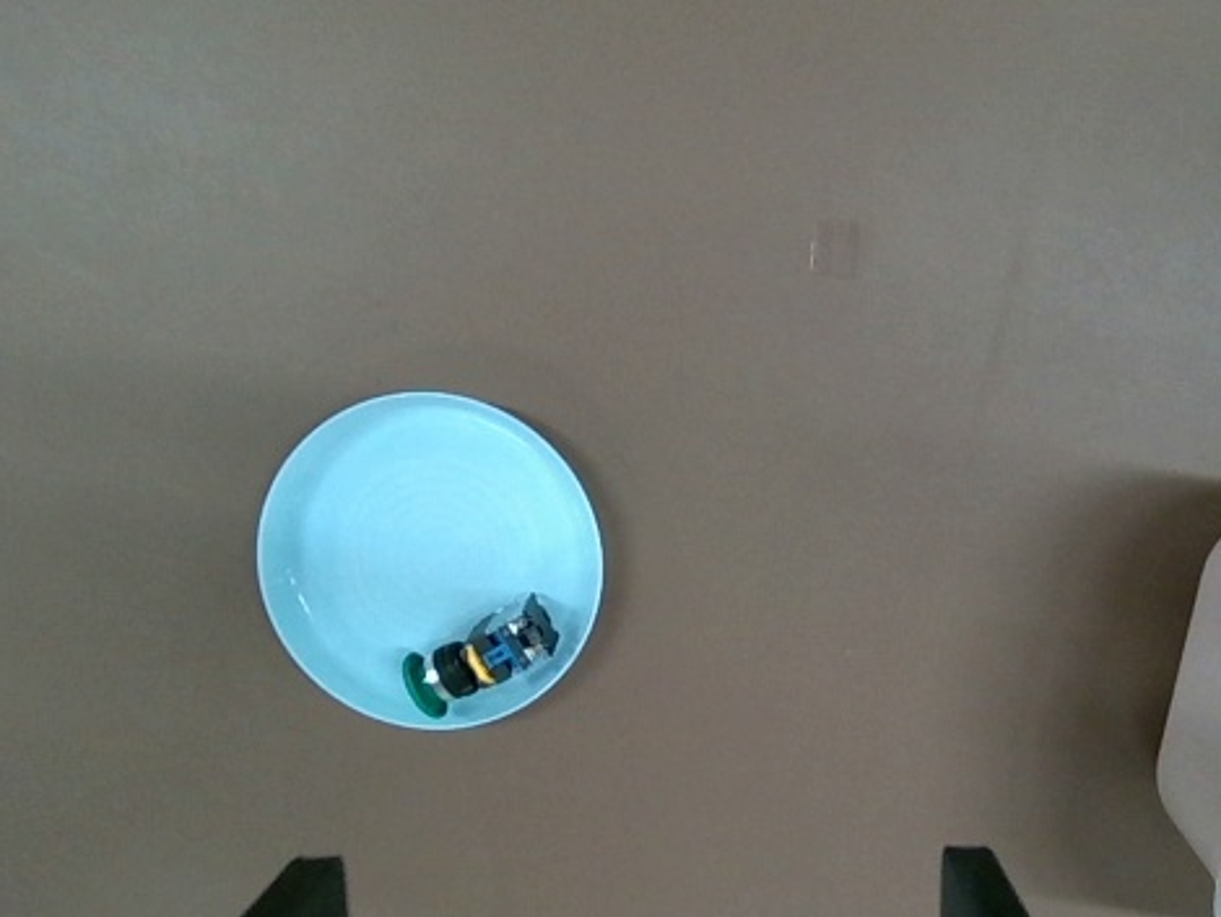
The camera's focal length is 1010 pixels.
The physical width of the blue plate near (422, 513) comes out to 7 inches.
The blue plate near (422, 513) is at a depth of 22 inches.
